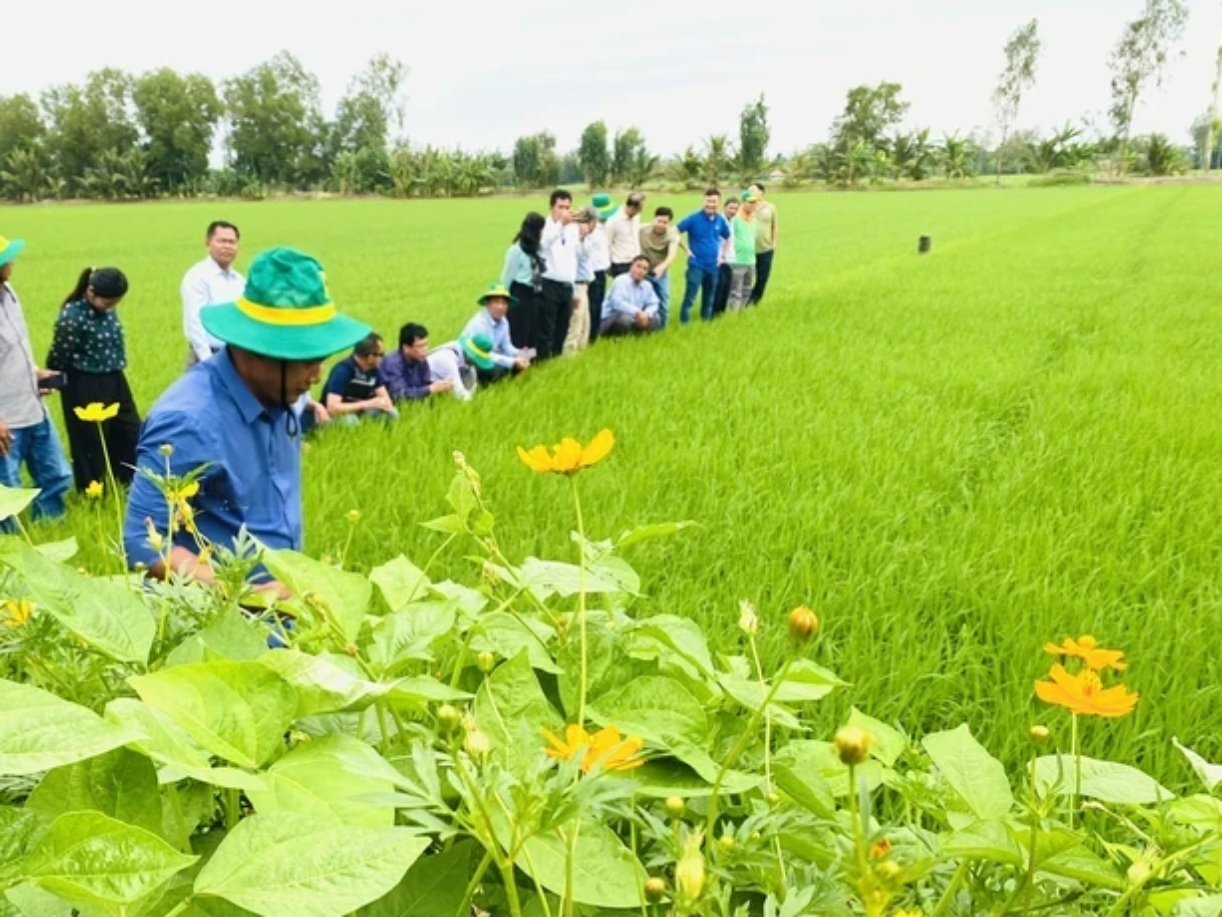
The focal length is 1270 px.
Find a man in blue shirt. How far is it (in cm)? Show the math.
Location: (236, 429)
Opposite edges: (160, 577), (307, 258)
Size in the image = sqrt((307 - 160)**2 + (577 - 258)**2) = 351 px
Actual size ~ 70.3 cm
Depth = focal length * actual size / size in the image = 1270 * 70.3 / 351 = 254.4 cm
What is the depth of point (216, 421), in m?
2.493
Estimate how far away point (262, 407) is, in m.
2.634
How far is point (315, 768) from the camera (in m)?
0.975
